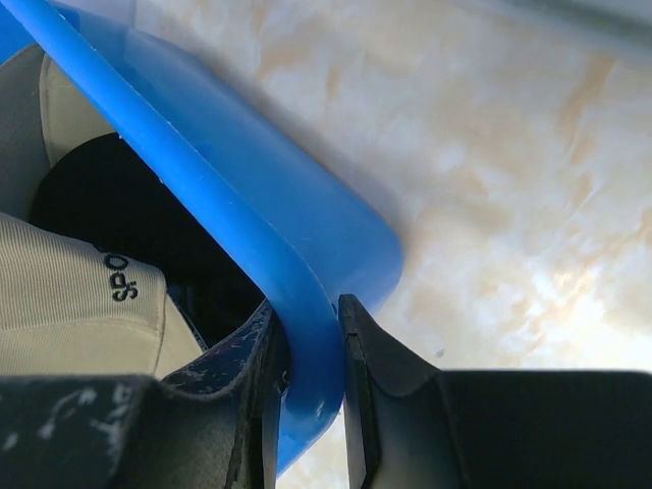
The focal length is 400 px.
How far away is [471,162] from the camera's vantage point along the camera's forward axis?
202mm

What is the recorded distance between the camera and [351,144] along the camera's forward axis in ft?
0.781

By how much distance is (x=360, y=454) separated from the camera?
8.9cm

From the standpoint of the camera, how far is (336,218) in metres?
0.212

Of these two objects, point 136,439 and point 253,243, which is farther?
point 253,243

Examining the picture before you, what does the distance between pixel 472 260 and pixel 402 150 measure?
7.1 centimetres

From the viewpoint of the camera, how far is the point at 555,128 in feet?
0.582

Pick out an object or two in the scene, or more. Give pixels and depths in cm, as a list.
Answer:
- black fabric cap [92, 204]: 30.0 cm

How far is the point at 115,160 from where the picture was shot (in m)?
0.306

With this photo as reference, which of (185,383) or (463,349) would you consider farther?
(463,349)

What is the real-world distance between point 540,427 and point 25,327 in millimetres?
262

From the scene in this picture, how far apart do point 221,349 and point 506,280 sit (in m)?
0.163

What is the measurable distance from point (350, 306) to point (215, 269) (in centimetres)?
17.2

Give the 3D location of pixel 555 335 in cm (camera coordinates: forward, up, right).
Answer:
(19.8, -4.4, 11.5)

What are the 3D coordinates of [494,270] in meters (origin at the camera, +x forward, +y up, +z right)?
(0.209, -0.012, 0.088)

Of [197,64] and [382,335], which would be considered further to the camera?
[197,64]

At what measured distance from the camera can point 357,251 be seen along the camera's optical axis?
0.656ft

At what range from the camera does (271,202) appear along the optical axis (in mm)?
194
